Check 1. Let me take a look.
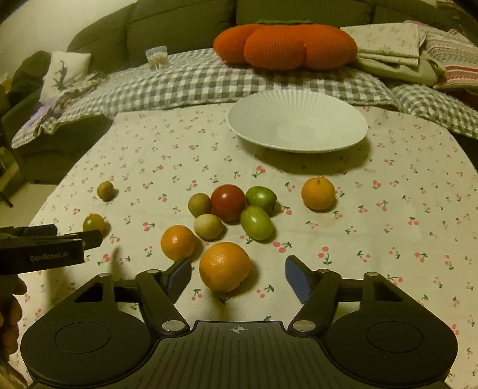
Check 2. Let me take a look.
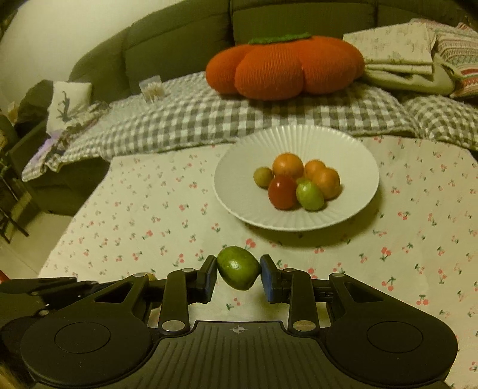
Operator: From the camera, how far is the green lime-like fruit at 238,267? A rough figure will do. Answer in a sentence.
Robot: Along the camera's viewing axis, the green lime-like fruit at 238,267 is 13 centimetres out.
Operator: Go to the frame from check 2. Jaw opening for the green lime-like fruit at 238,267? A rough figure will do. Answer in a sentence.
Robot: In reality, the green lime-like fruit at 238,267 is 3 centimetres wide.
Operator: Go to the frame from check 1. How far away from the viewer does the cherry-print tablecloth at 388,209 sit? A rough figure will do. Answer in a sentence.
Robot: From where the picture was taken, the cherry-print tablecloth at 388,209 is about 22 centimetres away.
